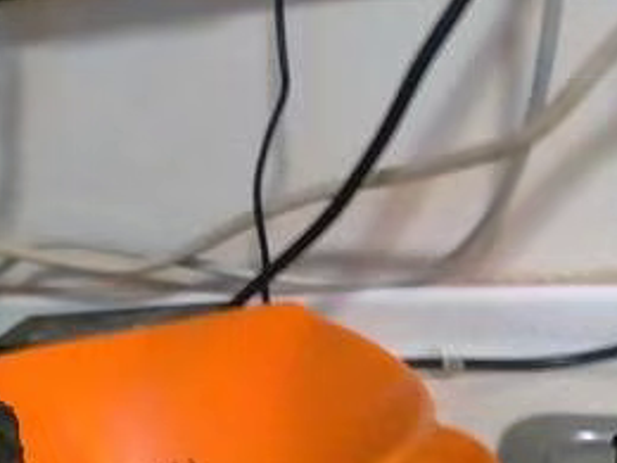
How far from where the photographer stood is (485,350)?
17.58 inches

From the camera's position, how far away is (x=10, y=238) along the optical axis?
554 millimetres

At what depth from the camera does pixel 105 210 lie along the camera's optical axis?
1.716 feet

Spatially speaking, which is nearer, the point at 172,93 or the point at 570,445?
the point at 570,445

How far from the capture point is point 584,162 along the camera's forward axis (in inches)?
16.99

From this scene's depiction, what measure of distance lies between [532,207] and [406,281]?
71mm

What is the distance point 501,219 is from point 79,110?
22.9 centimetres

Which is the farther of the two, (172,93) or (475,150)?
(172,93)

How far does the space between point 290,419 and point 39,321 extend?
225mm

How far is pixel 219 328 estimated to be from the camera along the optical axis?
36.8cm

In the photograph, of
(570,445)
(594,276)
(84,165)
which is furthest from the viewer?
(84,165)

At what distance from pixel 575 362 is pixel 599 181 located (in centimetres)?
8.1

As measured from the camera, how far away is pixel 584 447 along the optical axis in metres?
0.35

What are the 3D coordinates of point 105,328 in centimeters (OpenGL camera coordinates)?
(-10.4, -5.0, -48.0)

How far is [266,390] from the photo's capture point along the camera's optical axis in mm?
348

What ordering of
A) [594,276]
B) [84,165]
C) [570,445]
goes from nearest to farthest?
1. [570,445]
2. [594,276]
3. [84,165]

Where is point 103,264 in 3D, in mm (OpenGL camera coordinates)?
(-110, -18, -507)

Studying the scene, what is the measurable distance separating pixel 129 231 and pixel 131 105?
0.223ft

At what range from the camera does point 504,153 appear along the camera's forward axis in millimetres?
383

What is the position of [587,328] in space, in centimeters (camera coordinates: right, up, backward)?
(12.6, -4.5, -43.5)

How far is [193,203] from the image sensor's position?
1.645ft

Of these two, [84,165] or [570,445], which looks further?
[84,165]

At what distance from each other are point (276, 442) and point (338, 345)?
0.137 feet
